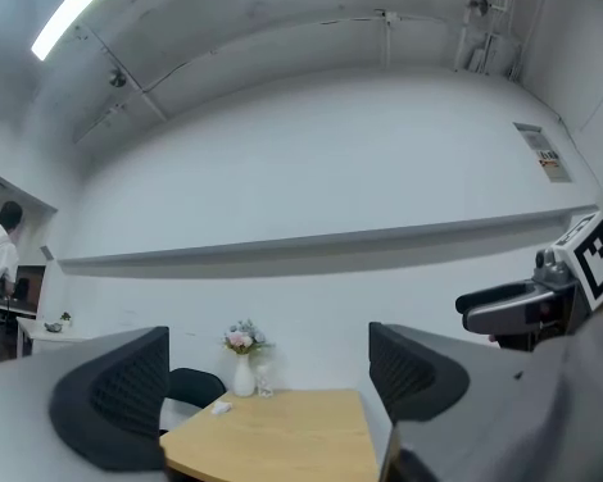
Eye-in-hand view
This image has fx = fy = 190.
Query: Determine the distance from the spot at (209, 163) to the spot at (249, 157). (in m) Format: JSON
Result: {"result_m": 0.314}
Query: Compute the depth of the spot at (277, 180) in camera coordinates. (in m) Format: JSON
Result: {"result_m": 1.056}
Query: How far away does the spot at (176, 201) sit from the point where this was shot in m? Format: JSON
Result: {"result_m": 1.130}
Query: Given the spot at (209, 163) and the spot at (252, 299), return the one closer to the camera. Format: JSON
Result: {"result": "spot at (252, 299)"}
Query: Distance of the spot at (122, 155) from the lens in m? Format: JSON
Result: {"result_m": 1.592}
Query: Tell me the distance from the viewpoint to the spot at (211, 336). (in m) Format: JSON
Result: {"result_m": 0.941}
Query: What's the range from the camera to the spot at (249, 157) in m? Format: JSON
Result: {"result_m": 1.166}
Query: Checking: how far is the spot at (211, 336) from the spot at (122, 155) in m? Format: JSON
Result: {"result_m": 2.346}
